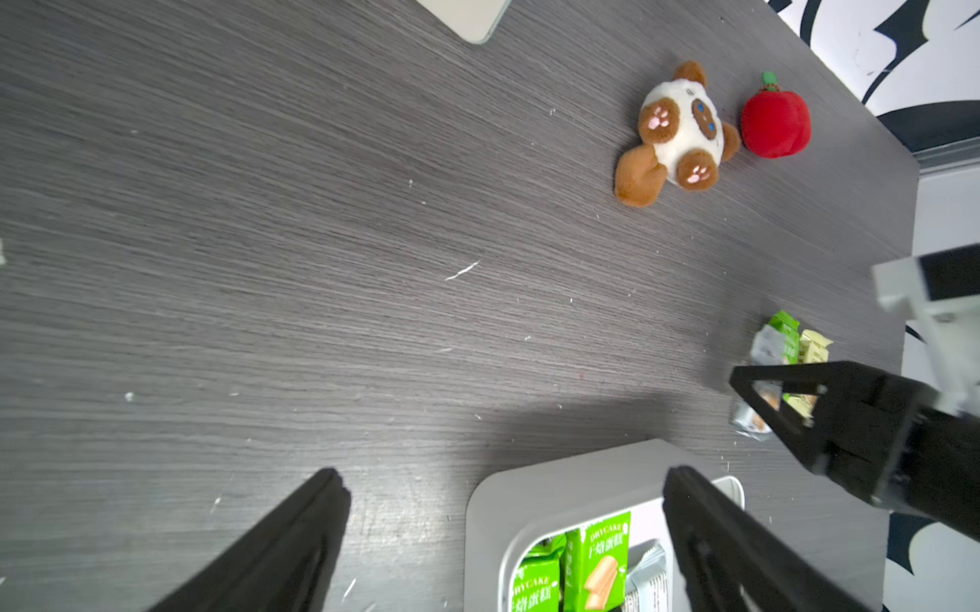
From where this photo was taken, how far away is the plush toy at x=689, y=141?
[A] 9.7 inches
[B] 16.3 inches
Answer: [A]
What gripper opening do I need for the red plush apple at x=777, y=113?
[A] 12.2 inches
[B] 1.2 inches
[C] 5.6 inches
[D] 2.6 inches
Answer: [D]
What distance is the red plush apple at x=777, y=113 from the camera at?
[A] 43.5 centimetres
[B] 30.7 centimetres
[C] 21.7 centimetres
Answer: [B]
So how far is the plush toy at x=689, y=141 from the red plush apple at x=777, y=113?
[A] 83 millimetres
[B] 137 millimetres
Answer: [B]
